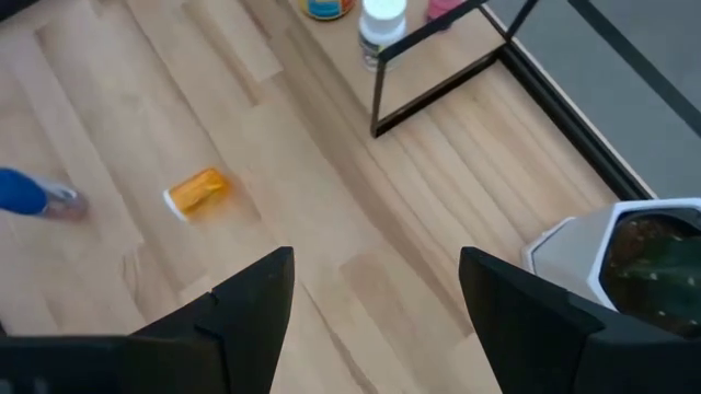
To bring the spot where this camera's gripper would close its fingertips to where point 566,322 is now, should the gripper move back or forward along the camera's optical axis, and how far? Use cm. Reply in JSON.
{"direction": "back", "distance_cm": 4.7}

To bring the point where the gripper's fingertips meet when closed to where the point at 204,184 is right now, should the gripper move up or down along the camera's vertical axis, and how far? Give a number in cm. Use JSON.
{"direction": "up", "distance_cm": 3.7}

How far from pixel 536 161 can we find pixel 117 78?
1.919 ft

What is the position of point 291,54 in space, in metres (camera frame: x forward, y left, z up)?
(0.501, 0.078, 0.205)

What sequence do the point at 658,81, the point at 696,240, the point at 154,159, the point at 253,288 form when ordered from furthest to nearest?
the point at 658,81 > the point at 154,159 > the point at 696,240 > the point at 253,288

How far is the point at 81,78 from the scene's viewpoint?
19.76 inches

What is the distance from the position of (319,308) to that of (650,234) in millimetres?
340

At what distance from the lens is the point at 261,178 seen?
464 mm

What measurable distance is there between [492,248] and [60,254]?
54.5cm

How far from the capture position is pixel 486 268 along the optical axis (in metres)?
0.089

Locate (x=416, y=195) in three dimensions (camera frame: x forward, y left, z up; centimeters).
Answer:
(45.4, -8.9, 0.5)

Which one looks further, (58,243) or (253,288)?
(58,243)

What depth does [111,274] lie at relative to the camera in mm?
443

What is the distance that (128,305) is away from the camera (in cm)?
43.4

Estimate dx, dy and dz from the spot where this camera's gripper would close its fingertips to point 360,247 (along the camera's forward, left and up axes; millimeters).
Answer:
(333, -7, -42)

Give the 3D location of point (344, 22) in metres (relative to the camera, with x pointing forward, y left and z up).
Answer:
(0.457, 0.003, 0.228)

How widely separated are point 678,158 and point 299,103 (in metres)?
1.555

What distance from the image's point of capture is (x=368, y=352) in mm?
417

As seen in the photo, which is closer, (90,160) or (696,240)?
(696,240)

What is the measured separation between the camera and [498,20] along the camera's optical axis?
474 mm

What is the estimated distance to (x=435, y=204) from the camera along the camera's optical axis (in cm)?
45.1

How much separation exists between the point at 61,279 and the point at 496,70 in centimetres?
63.0

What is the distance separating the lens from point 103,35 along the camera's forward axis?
51.6 centimetres

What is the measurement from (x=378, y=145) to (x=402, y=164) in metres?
0.041

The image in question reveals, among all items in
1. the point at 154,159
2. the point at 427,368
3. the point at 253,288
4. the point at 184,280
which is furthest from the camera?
the point at 154,159

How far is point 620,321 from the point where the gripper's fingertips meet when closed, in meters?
0.060
